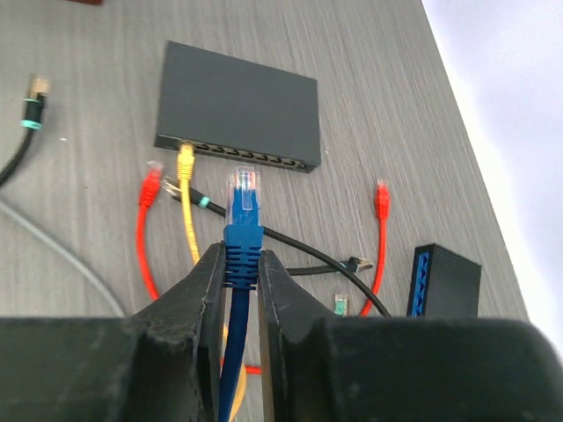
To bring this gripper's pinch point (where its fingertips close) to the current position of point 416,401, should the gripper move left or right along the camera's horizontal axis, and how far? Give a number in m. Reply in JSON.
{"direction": "right", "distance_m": 0.026}

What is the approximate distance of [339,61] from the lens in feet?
1.53

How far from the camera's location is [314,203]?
390 mm

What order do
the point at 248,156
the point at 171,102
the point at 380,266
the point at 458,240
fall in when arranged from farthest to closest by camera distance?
the point at 458,240 → the point at 380,266 → the point at 248,156 → the point at 171,102

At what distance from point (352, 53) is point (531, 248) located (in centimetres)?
32.3

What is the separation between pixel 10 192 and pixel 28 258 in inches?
2.13

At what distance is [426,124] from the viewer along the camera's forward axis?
49.8 cm

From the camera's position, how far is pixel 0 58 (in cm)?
30.1

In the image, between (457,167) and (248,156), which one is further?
(457,167)

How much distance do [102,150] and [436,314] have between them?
1.132 feet

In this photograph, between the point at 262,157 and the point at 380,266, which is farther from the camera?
the point at 380,266

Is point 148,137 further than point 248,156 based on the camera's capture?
No

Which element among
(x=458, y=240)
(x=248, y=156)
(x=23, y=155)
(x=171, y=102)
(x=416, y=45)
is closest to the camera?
(x=23, y=155)

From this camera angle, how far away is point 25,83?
303mm

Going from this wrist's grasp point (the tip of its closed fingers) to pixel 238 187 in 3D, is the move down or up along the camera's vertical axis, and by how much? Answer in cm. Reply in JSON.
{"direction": "up", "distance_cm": 2.6}

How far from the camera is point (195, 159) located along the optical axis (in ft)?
1.14

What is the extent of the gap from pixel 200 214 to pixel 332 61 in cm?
26.0

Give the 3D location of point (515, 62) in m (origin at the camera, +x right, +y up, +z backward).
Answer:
(0.285, 0.181, -0.486)

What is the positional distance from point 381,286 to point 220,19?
1.087 ft

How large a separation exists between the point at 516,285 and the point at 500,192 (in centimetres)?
11.6

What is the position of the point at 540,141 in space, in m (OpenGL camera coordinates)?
(0.301, 0.082, -0.467)

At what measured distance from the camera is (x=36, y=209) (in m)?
0.28

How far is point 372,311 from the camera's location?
380 mm

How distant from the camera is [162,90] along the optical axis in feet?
1.07

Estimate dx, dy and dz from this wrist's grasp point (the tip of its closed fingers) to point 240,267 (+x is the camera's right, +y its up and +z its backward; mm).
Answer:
(1, -2, 20)

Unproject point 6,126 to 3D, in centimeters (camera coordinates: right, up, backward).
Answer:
(-22.2, 6.9, -28.7)

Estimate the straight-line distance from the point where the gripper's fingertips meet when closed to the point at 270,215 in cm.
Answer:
21.6
